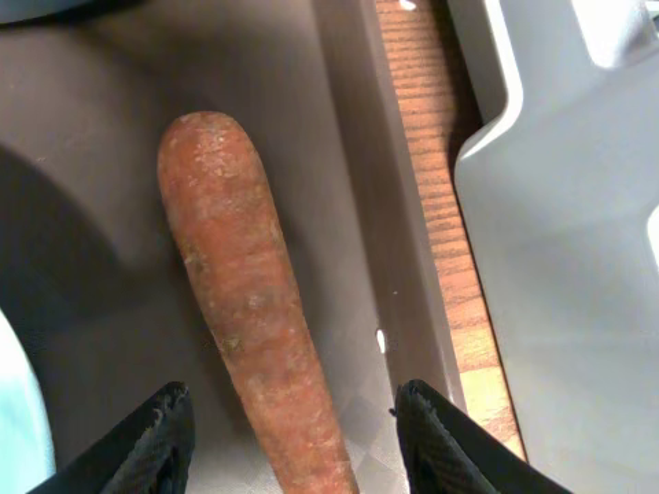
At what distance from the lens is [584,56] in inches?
4.57

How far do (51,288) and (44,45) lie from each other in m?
0.069

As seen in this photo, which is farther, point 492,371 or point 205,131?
point 492,371

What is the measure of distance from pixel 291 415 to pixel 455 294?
7.5 centimetres

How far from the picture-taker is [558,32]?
12.1cm

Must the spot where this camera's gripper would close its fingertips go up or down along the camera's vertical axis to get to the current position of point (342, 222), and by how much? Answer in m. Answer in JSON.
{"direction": "up", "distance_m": 0.041}

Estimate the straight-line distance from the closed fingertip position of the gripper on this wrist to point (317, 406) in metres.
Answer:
0.015

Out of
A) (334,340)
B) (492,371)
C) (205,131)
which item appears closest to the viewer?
(205,131)

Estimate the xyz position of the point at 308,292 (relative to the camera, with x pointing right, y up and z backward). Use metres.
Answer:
(-0.007, -0.014, -0.133)

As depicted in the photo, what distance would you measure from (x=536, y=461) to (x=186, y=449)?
11.7 cm

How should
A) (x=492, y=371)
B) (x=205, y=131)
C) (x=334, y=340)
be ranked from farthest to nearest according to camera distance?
(x=492, y=371)
(x=334, y=340)
(x=205, y=131)

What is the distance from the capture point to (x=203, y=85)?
0.133 metres

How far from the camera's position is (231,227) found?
0.102 meters

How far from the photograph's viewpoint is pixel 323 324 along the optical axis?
13.3 centimetres

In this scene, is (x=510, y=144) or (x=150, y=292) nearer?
(x=150, y=292)

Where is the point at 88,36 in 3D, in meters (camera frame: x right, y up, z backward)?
(-0.070, 0.062, -0.124)

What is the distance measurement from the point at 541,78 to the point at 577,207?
3.7cm

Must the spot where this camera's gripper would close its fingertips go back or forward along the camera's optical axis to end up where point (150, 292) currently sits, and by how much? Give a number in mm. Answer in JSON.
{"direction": "forward", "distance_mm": 22}

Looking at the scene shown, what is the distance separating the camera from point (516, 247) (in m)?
0.143

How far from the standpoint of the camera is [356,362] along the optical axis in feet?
0.440

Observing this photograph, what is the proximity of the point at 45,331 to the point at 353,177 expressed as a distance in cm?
9.8

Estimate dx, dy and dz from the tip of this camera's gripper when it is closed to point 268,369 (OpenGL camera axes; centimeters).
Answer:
(-0.5, 0.5, -0.8)

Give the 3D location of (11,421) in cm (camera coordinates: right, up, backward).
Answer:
(-7.1, -3.9, -9.3)

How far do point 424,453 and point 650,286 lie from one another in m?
0.072

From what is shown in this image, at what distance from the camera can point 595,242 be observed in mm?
121

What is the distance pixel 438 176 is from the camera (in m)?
0.161
